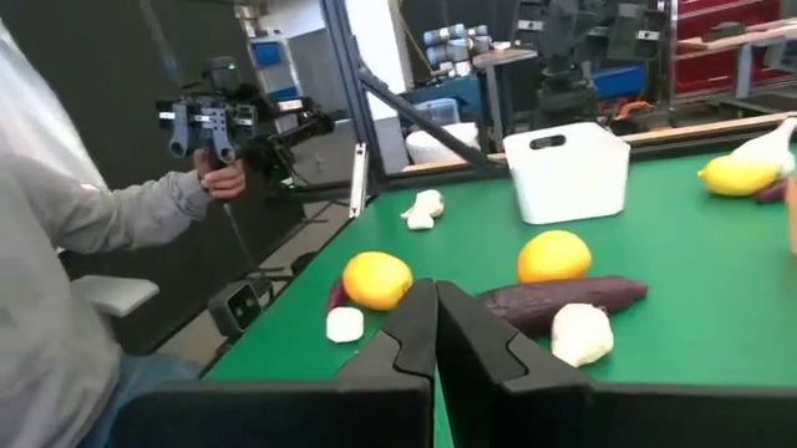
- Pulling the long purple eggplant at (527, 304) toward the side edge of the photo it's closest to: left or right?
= right
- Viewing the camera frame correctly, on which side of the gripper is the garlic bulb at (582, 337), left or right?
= right
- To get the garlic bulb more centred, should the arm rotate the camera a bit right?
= yes
